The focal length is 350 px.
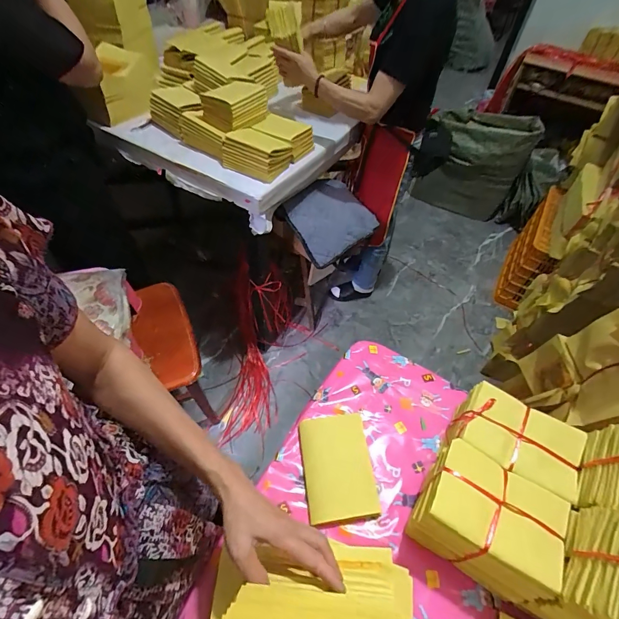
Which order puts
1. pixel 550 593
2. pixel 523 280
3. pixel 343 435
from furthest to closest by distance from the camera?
pixel 523 280 > pixel 343 435 > pixel 550 593

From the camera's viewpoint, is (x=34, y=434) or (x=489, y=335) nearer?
(x=34, y=434)

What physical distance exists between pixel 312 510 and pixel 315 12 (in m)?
1.853

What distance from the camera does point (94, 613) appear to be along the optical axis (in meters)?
0.255

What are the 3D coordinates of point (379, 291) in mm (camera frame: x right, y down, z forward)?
(361, -91, 1826)

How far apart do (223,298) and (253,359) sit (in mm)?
321

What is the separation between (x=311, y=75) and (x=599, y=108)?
1.546 metres

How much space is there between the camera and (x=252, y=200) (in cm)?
95.7

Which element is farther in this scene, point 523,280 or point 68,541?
point 523,280

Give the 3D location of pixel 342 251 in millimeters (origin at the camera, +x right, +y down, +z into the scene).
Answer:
(112, -200, 1201)

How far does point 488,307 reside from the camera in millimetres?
1814

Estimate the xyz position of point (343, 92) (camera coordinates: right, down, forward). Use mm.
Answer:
(100, -634, 1025)

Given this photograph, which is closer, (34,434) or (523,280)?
(34,434)

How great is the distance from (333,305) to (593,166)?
50.93 inches

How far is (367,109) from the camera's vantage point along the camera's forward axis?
101.1 centimetres

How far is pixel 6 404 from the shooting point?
0.195m

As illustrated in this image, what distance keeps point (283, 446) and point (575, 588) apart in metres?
0.423

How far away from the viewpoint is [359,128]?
1.136m

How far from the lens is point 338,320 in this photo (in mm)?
1735

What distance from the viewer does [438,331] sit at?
1.675m

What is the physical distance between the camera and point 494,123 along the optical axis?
5.686 feet

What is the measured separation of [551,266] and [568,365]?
0.925m

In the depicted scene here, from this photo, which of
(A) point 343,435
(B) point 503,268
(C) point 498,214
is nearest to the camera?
(A) point 343,435
